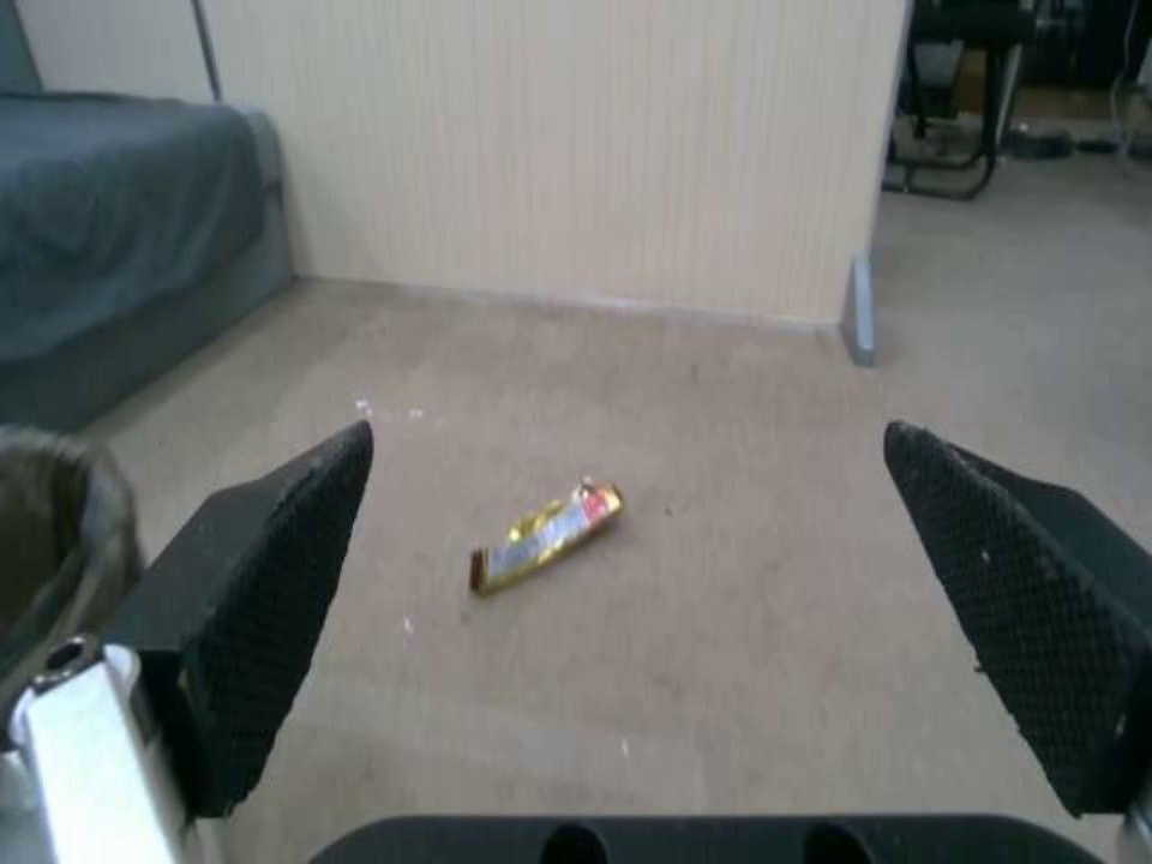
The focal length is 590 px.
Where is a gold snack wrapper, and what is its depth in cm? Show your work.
Location: (547, 537)
Endpoints: (469, 582), (618, 491)
Apparent size = √((618 - 469)² + (582 - 491)²) = 175 px
Real size ≈ 19.8 cm
Depth = focal length × real size / apparent size = 590 × 19.8 / 175 = 66.8 cm
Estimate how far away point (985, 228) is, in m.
1.705
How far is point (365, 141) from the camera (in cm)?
124.1
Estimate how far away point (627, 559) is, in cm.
67.9
